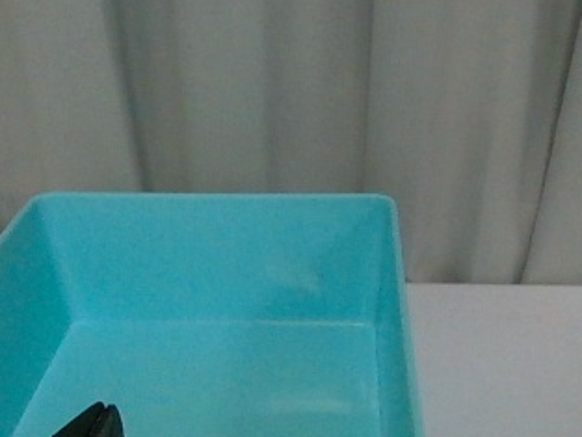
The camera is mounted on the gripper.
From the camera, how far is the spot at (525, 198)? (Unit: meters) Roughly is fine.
It's about 0.53 meters away.
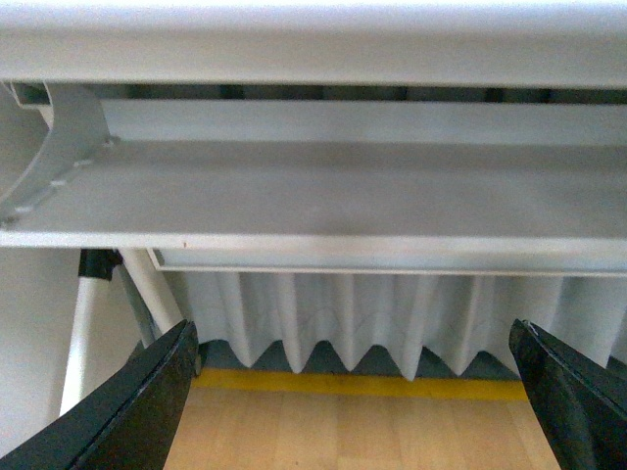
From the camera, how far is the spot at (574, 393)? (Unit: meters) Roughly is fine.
It's about 0.08 meters away.
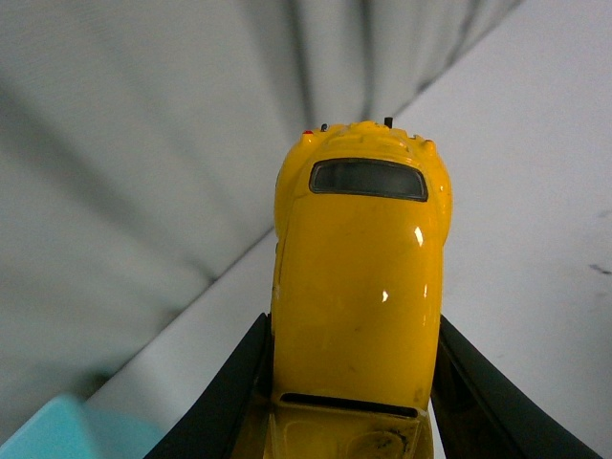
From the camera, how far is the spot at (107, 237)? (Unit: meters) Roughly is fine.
It's about 0.25 meters away.
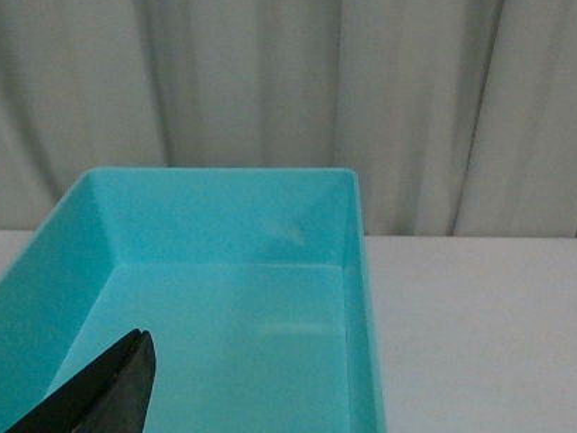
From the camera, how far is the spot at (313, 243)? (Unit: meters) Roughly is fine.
It's about 0.52 meters away.
